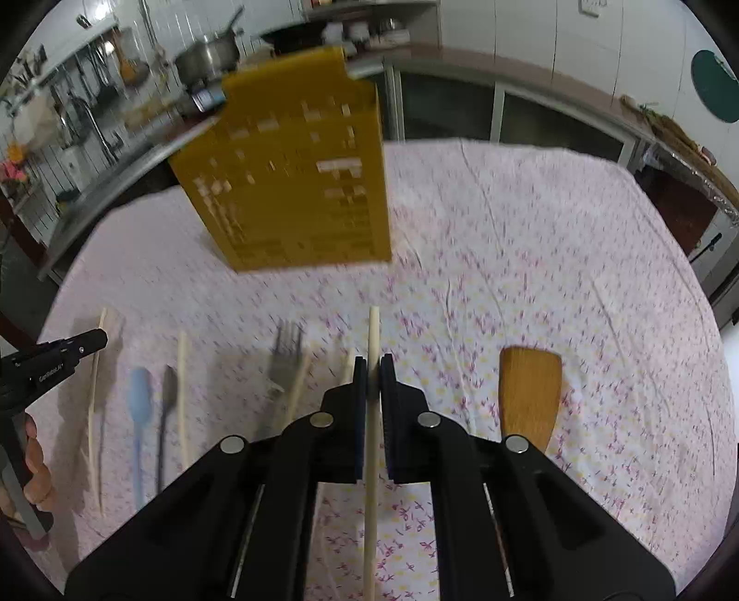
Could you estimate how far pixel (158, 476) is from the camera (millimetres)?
144 mm

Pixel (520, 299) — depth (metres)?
0.201 m

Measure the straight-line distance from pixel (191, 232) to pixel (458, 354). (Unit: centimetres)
32.8 cm

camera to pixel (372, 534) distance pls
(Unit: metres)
0.097 m

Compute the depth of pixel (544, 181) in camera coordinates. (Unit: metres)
0.283 m

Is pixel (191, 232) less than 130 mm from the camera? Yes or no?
no

